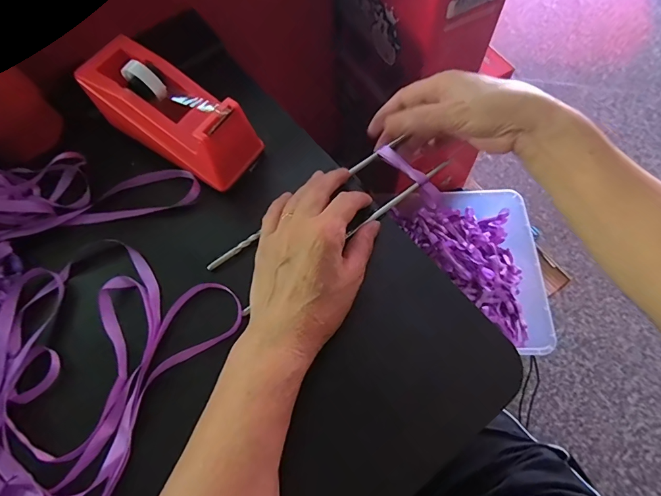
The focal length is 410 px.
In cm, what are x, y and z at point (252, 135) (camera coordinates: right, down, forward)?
(-6.8, -9.8, 35.7)

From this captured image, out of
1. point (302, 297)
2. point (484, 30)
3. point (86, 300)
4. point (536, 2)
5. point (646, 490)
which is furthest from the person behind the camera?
point (536, 2)

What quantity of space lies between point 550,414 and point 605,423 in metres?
0.13

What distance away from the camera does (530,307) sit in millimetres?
715

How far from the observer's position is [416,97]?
370 mm

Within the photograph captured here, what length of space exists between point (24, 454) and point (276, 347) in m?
0.20

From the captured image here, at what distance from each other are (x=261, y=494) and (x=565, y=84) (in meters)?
1.67

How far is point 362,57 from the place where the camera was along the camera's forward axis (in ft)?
2.05

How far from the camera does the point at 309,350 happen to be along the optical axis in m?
0.28

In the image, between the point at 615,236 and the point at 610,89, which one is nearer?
the point at 615,236

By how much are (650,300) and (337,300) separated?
0.883 feet

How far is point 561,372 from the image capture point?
40.58 inches

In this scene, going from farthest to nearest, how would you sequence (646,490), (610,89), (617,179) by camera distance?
1. (610,89)
2. (646,490)
3. (617,179)

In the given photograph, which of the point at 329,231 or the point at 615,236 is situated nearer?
the point at 329,231

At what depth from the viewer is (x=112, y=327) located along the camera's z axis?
32.4 centimetres

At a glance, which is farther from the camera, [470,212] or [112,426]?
[470,212]

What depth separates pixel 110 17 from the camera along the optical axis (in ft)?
1.63

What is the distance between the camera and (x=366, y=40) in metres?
0.59

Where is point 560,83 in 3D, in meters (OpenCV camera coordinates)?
(0.818, -0.583, 1.452)

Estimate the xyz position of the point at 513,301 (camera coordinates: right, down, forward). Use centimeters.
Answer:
(33.4, 9.8, 74.5)

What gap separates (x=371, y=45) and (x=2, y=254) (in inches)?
19.91

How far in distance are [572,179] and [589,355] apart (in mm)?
912

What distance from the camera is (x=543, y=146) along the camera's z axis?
0.33 metres
